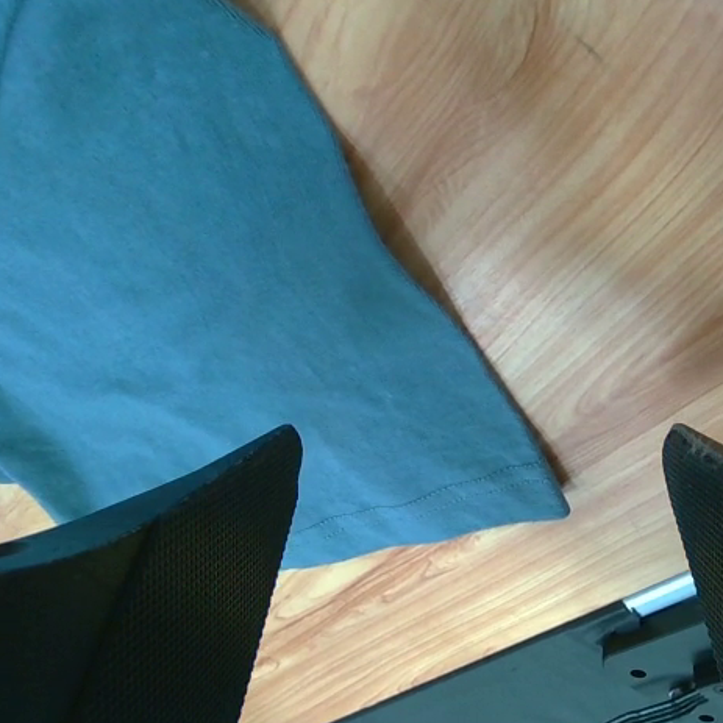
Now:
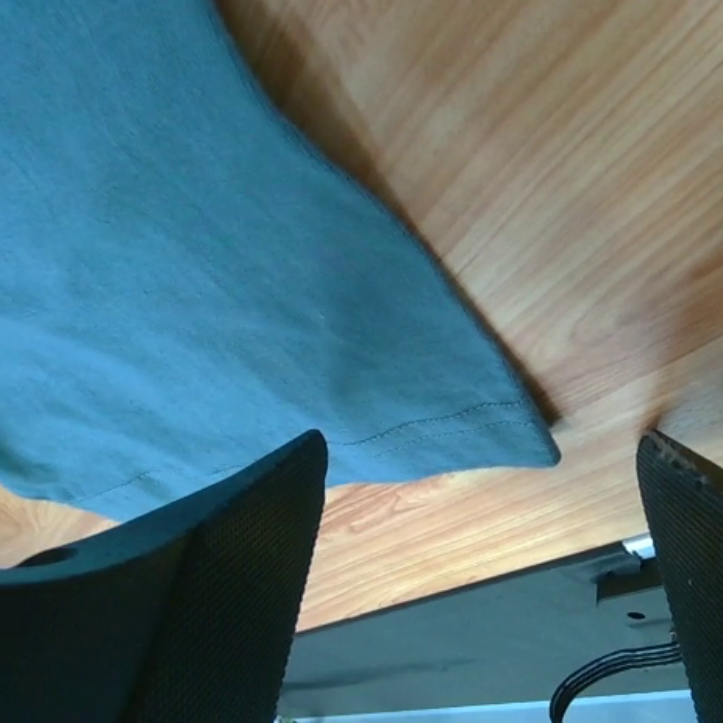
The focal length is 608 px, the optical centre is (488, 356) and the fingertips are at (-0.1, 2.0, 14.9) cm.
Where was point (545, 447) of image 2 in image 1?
[558, 501]
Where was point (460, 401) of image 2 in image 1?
[491, 464]
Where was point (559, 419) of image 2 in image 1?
[568, 480]
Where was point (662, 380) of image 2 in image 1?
[646, 443]
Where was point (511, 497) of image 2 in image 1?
[527, 557]
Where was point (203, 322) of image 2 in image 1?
[295, 402]
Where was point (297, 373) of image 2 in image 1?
[362, 444]
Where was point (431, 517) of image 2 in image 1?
[457, 582]
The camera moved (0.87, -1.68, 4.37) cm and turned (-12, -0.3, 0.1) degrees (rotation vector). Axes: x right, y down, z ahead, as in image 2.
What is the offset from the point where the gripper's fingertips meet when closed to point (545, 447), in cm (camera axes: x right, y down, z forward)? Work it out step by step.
Same point in image 1: (558, 501)
Lens distortion: small
Without the rotation = (558, 501) rotated by (12, 0.3, -0.1) degrees = (559, 371)
Shift in y = 371 - 447 = -76 px
Pixels from centre = 371 - 356 = 15 px
Depth = (focal length * move down - pixels from centre * move ahead) / shift = (608 * (-1.68) - 15 * 4.37) / (-76) = (-1021.44 - 65.55) / (-76) = -1086.99 / (-76) = 14.3 cm
Right of the camera = (x - centre x) * depth / focal length = (545 - 488) * 14.3 / 608 = 1.3 cm
Down from the camera = (y - centre y) * depth / focal length = (447 - 356) * 14.3 / 608 = 2.1 cm
Offset = (right, down, depth) - fingertips = (1.3, 2.1, 14.3) - (-0.1, 2.0, 14.9) = (1.4, 0.1, -0.6) cm
Between the fingers? yes
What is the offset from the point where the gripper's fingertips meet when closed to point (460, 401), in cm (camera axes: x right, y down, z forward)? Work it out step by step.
Same point in image 1: (491, 464)
Lens distortion: small
Without the rotation = (491, 464) rotated by (12, 0.3, -0.1) degrees = (494, 336)
Shift in y = 336 - 401 = -65 px
Pixels from centre = 336 - 356 = -20 px
Depth = (focal length * move down - pixels from centre * move ahead) / shift = (608 * (-1.68) - (-20) * 4.37) / (-65) = (-1021.44 - (-87.4)) / (-65) = -934.04 / (-65) = 14.4 cm
Right of the camera = (x - centre x) * depth / focal length = (460 - 488) * 14.4 / 608 = -0.7 cm
Down from the camera = (y - centre y) * depth / focal length = (401 - 356) * 14.4 / 608 = 1.1 cm
Offset = (right, down, depth) - fingertips = (-0.7, 1.1, 14.4) - (-0.1, 2.0, 14.9) = (-0.6, -0.9, -0.5) cm
Between the fingers? maybe
